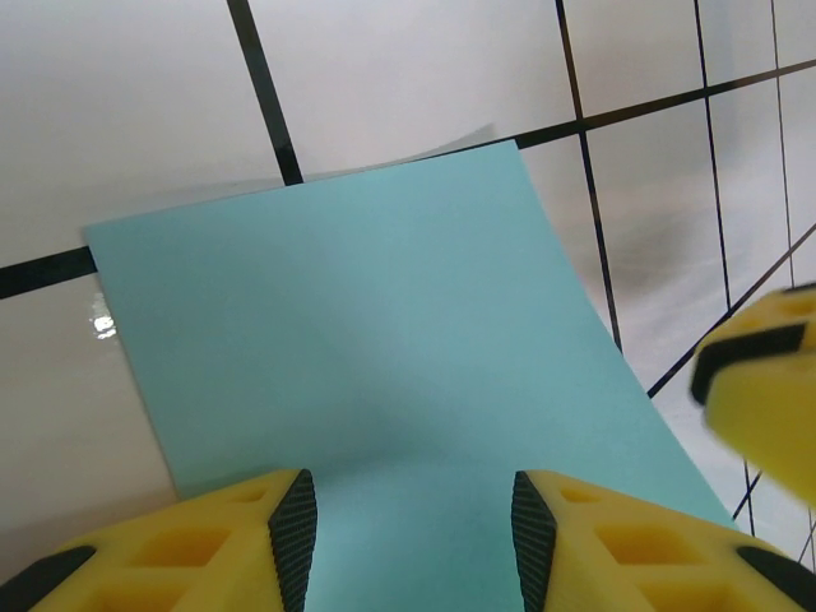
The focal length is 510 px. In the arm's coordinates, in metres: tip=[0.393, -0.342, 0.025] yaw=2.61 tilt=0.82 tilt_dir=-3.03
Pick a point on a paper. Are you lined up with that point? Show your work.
Paper: at (386, 330)
Going straight down, the gripper lands at: (366, 472)
Gap right in the image ≈ 0.005 m
Gap up in the image ≈ 0.029 m
Image right, in the arm's axes = (cos(yaw), sin(yaw)) = (cos(2.61), sin(2.61)) = (-0.862, 0.507)
Image up, in the arm's axes = (-sin(yaw), cos(yaw)) = (-0.507, -0.862)
Move = gap right · image right + gap up · image up = 0.005 · (-0.862, 0.507) + 0.029 · (-0.507, -0.862) = (-0.019, -0.022) m
New position = tip + move = (0.393, -0.342) + (-0.019, -0.022) = (0.374, -0.364) m
Distance to move = √((-0.019)² + (-0.022)²) = 0.029 m
Lined up (within 0.02 m)? 0.029 ≥ 0.02, so no
